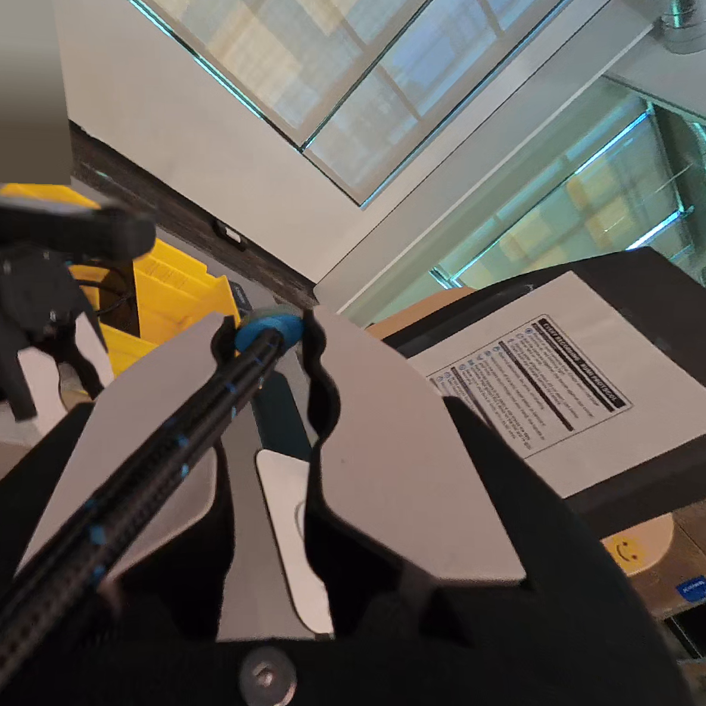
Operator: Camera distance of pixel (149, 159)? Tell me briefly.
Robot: 2.78 metres or so.
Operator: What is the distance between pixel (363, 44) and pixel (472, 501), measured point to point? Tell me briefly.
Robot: approx 3.45 metres
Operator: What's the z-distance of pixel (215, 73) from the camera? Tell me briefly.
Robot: 2.64 metres or so.
